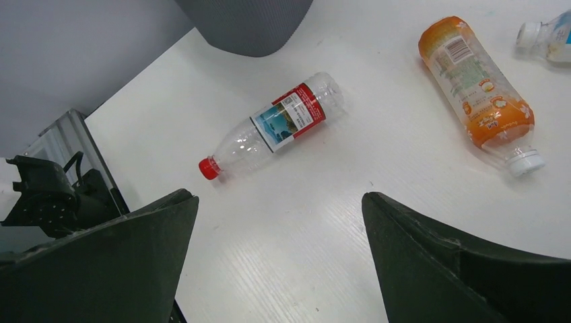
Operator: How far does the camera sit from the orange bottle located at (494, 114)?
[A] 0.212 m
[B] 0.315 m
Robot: [B] 0.315 m
